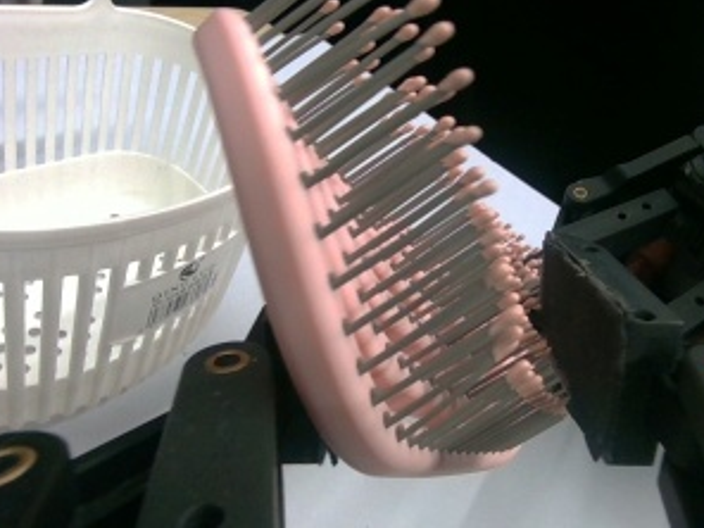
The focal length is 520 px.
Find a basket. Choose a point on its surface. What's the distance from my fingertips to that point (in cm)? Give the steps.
Where the fingertips would meet: at (446, 277), depth ≈ 11.4 cm
Basket: at (70, 241), depth ≈ 12.5 cm
Forward = object depth - fingertip depth = 12.5 - 11.4 = 1.1 cm
Right of the fingertips ≈ -9.0 cm
Down from the fingertips ≈ -0.8 cm
Distance = √(forward² + right² + down²) = √(1.1² + (-9.0)² + (-0.8)²) = 9.1 cm
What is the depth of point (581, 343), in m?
0.082
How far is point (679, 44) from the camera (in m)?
1.071
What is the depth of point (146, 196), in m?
0.269
